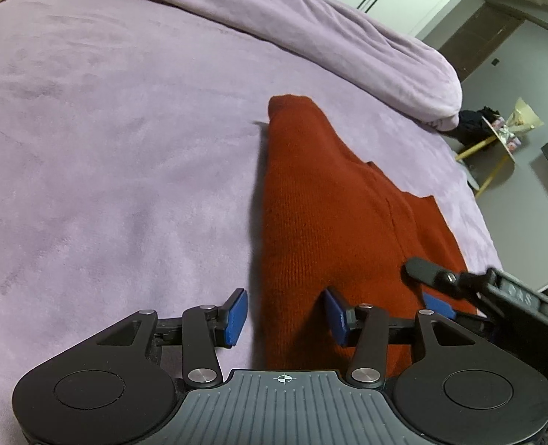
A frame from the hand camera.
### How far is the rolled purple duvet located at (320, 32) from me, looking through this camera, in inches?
20.3 inches

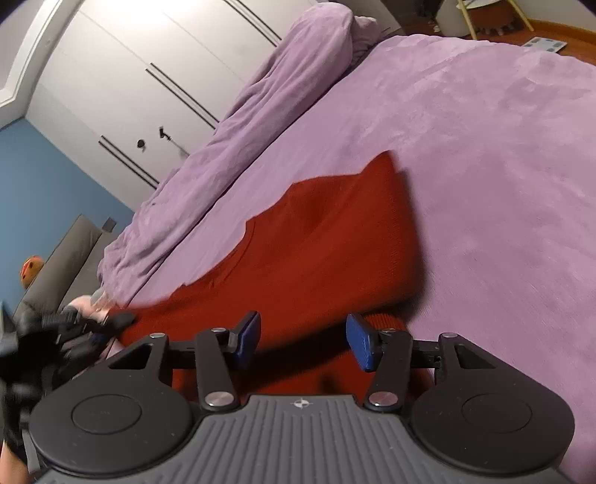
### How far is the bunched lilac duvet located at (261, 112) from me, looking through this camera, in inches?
26.9 inches

